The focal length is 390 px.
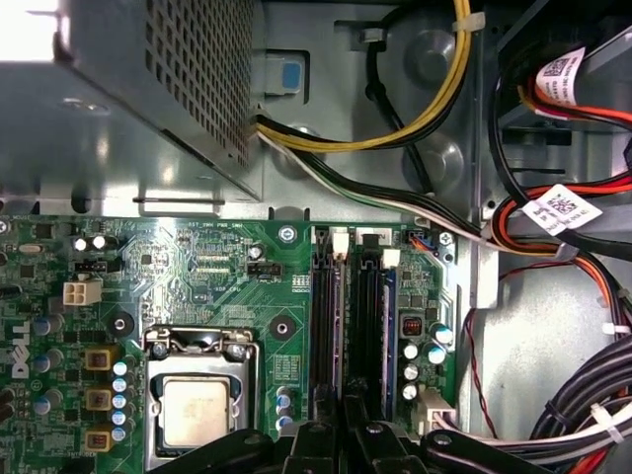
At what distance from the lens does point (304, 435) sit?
4.01 inches

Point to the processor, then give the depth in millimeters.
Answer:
[194,411], 175 millimeters

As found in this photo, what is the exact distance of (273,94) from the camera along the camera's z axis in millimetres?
191

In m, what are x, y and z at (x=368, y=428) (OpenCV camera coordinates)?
(0.015, 0.052, 0.110)

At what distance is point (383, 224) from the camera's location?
182 millimetres

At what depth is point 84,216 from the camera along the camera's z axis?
18.1cm

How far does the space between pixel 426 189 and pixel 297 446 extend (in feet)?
0.440

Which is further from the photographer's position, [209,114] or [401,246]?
[401,246]

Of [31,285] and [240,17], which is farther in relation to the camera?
[31,285]

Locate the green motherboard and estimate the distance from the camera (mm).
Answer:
(212, 287), 181 mm

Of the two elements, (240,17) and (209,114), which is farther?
(240,17)

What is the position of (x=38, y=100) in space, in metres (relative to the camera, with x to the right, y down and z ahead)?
(-0.036, -0.018, 0.050)

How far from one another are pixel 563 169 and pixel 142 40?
0.194 m

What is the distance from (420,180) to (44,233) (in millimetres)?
179

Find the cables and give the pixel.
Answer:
(536,247)

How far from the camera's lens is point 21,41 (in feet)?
0.127

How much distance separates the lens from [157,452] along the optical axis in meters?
0.176

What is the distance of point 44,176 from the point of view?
120mm

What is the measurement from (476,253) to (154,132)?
163mm

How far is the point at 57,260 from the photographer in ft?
0.593
